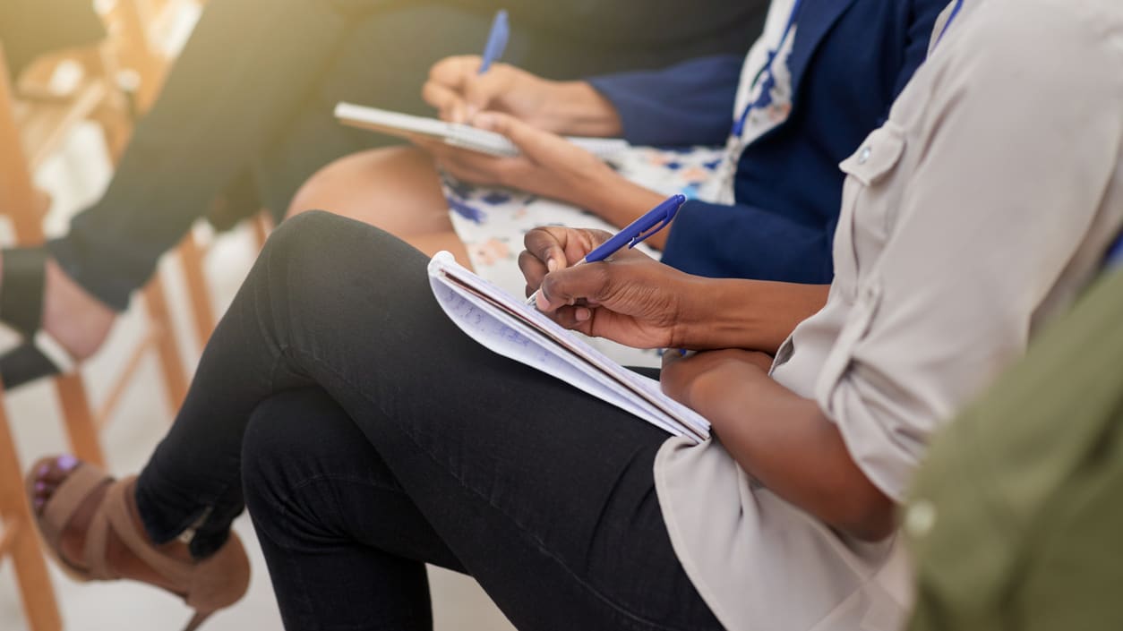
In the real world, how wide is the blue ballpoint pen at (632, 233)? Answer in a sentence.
I'd estimate 0.013 m.
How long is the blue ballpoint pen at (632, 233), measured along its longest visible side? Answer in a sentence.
That's around 0.116 m.
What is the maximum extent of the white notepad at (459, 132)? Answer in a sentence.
I'd put the white notepad at (459, 132) at 0.240 m.
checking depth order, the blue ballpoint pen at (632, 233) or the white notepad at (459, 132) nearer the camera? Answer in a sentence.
That would be the blue ballpoint pen.
